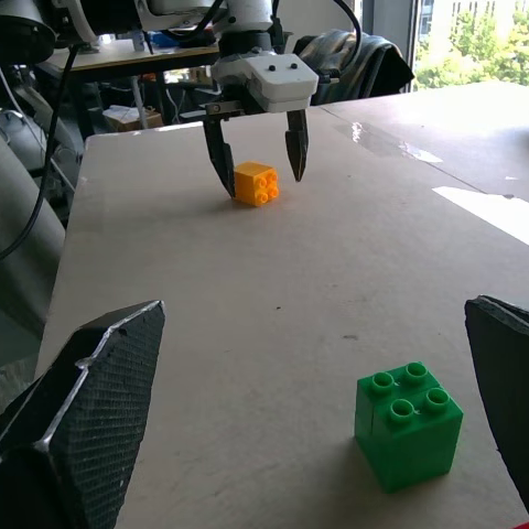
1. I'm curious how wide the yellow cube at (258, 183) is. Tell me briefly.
Just about 4 cm.
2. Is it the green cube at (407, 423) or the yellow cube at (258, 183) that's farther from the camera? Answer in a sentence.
The yellow cube is deeper.
